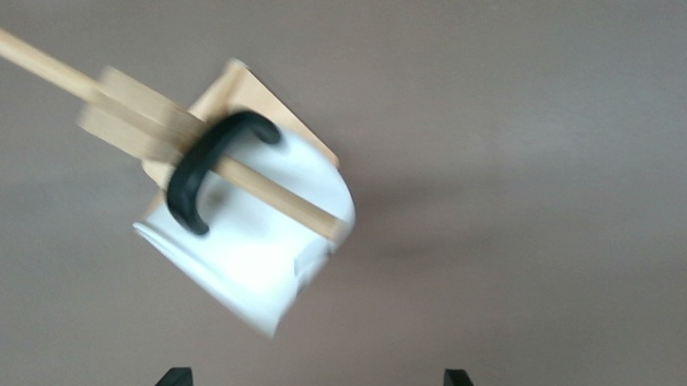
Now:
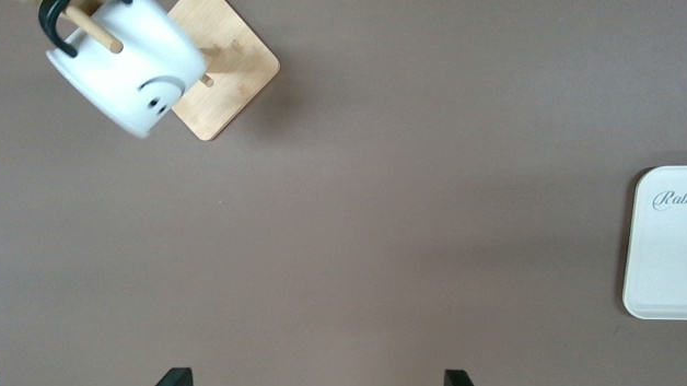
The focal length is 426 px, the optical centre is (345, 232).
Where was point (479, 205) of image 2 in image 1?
[565, 300]
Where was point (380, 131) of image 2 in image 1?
[456, 231]
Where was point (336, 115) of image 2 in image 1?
[405, 216]
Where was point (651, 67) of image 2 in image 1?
out of view
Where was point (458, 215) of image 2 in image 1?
[545, 315]
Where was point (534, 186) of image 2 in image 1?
[618, 275]
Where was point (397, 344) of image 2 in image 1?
out of view
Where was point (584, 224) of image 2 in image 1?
[669, 309]
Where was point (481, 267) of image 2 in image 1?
[572, 368]
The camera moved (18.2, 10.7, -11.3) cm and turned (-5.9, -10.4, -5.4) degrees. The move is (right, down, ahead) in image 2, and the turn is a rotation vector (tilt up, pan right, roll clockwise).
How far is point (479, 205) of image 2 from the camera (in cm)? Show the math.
Match in image 1: (565, 300)
Lens distortion: small
Without the rotation = (565, 300) rotated by (5.9, 10.4, 5.4) degrees = (663, 287)
Shift in x = 663 - 479 = 184 px
Pixels from centre = 663 - 345 = 318 px
Depth = (focal length × move right - pixels from centre × move ahead) / shift = (426 × 18.2 - 318 × (-11.3)) / 184 = (7753.2 - (-3593.4)) / 184 = 11346.6 / 184 = 61.7 cm
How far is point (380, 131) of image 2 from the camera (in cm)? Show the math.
Match in image 1: (456, 231)
Lens distortion: small
Without the rotation = (456, 231) rotated by (5.9, 10.4, 5.4) degrees = (546, 200)
Shift in x = 546 - 380 = 166 px
Pixels from centre = 546 - 345 = 201 px
Depth = (focal length × move right - pixels from centre × move ahead) / shift = (426 × 18.2 - 201 × (-11.3)) / 166 = (7753.2 - (-2271.3)) / 166 = 10024.5 / 166 = 60.4 cm
